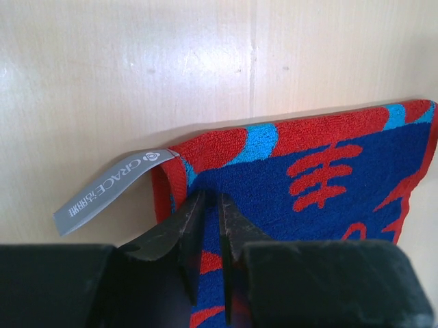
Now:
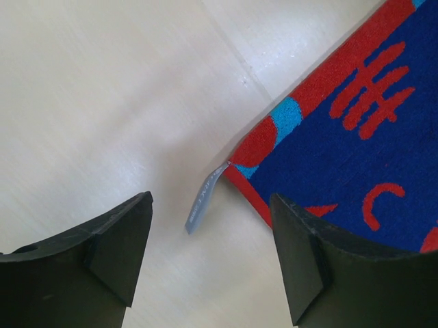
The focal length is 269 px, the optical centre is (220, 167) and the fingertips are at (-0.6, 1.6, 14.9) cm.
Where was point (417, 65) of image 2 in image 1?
[356, 173]
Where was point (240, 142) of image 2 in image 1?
[199, 136]
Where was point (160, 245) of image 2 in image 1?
out of view
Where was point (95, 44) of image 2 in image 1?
out of view
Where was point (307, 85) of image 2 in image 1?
[295, 127]
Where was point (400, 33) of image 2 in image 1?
[365, 140]
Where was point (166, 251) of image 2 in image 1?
out of view
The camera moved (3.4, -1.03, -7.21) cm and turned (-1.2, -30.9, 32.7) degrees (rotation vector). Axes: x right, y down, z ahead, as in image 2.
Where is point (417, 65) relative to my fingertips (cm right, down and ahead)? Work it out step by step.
In image 1: (356, 173)
Lens distortion: small
With the camera's turn undone = (356, 173) rotated by (1.2, 30.9, -32.7) degrees = (594, -11)
Parallax in x = 594 - 417 = 177 px
Pixels from centre = 594 - 220 = 374 px
Depth = (focal length · move right - pixels from centre · move ahead) / parallax = (269 · 3.4 - 374 · (-7.21)) / 177 = (914.6 - (-2696.54)) / 177 = 3611.14 / 177 = 20.4 cm
Right of the camera ≈ 15.1 cm
Down from the camera ≈ -7.9 cm
Offset = (right, down, depth) - fingertips = (15.1, -7.9, 20.4) - (-0.6, 1.6, 14.9) = (15.7, -9.5, 5.5) cm
Is that point where the fingertips would close? no
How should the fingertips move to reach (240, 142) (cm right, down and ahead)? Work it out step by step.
In image 1: (199, 136)
Lens distortion: small
With the camera's turn undone = (199, 136) rotated by (1.2, 30.9, -32.7) degrees = (327, 102)
Parallax in x = 327 - 240 = 87 px
Pixels from centre = 327 - 220 = 107 px
Depth = (focal length · move right - pixels from centre · move ahead) / parallax = (269 · 3.4 - 107 · (-7.21)) / 87 = (914.6 - (-771.47)) / 87 = 1686.07 / 87 = 19.4 cm
Right of the camera = (x - centre x) · depth / focal length = (240 - 220) · 19.4 / 269 = 1.4 cm
Down from the camera = (y - centre y) · depth / focal length = (142 - 167) · 19.4 / 269 = -1.8 cm
Offset = (right, down, depth) - fingertips = (1.4, -1.8, 19.4) - (-0.6, 1.6, 14.9) = (2.0, -3.4, 4.5) cm
Is that point where the fingertips would close? no
